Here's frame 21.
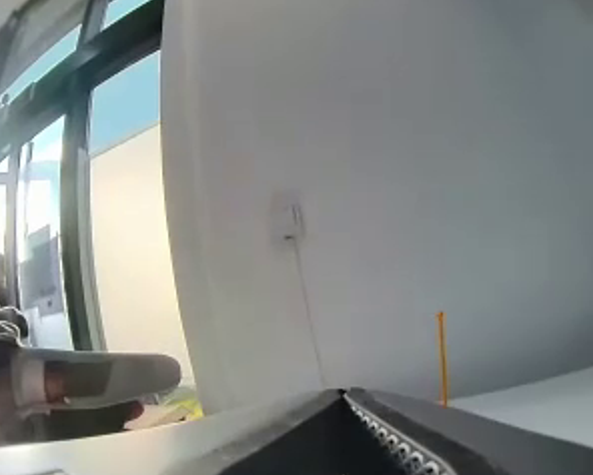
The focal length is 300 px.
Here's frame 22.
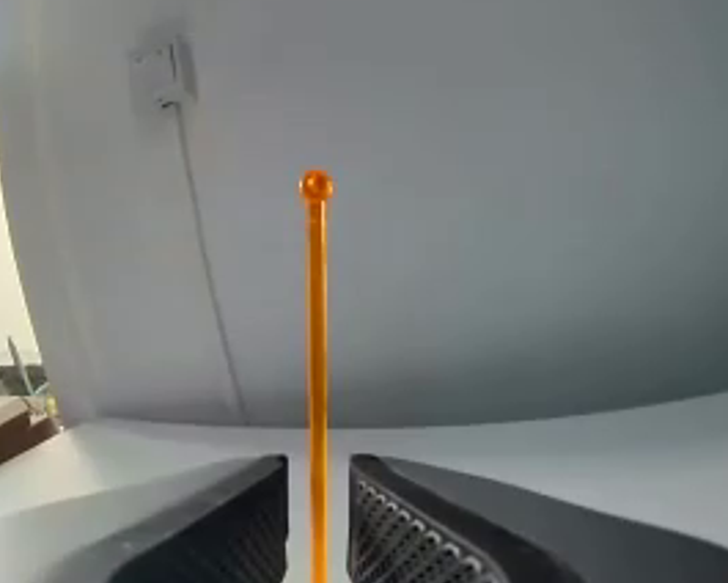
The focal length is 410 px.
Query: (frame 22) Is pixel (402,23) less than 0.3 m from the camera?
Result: No
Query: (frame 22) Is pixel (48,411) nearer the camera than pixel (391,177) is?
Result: No
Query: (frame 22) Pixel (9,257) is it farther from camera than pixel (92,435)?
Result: Yes
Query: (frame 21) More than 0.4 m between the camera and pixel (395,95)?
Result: Yes
